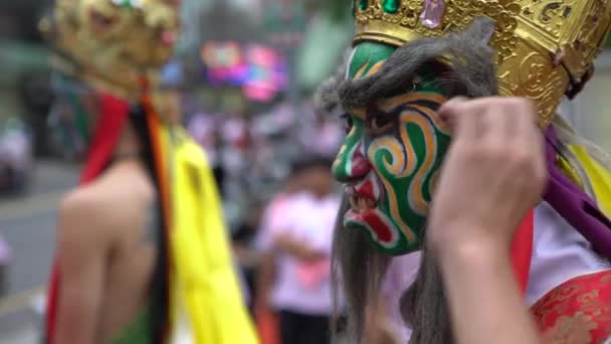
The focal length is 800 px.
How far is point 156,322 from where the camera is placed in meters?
2.67

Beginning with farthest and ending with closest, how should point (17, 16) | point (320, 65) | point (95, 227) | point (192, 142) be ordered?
point (17, 16) → point (320, 65) → point (192, 142) → point (95, 227)

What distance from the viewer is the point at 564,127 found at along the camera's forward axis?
148 centimetres

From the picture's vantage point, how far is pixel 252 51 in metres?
32.9

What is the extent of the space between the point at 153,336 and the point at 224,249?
44 centimetres

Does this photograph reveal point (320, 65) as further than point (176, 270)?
Yes

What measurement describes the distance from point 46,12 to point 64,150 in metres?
0.70

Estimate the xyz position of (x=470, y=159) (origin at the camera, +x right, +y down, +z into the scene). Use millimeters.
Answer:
(200, -15, 965)

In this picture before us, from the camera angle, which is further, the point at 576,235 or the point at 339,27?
the point at 339,27

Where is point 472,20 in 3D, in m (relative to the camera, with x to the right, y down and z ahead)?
(0.27, -0.25, 1.30)

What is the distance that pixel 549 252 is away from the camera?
132 centimetres

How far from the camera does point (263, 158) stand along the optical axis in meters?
15.2

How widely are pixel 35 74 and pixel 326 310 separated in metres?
22.4

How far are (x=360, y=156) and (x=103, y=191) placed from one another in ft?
4.55

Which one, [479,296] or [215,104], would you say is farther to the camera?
[215,104]

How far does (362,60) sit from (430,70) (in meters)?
0.13

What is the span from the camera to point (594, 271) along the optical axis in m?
1.24

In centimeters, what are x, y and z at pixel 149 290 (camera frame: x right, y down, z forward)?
(-52, 39, 264)

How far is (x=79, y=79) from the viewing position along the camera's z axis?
9.32ft

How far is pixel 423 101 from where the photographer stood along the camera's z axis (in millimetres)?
1323

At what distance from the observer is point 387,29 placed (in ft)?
4.48

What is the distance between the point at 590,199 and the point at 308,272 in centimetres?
325

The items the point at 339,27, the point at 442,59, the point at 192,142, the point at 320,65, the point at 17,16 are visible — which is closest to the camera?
the point at 442,59
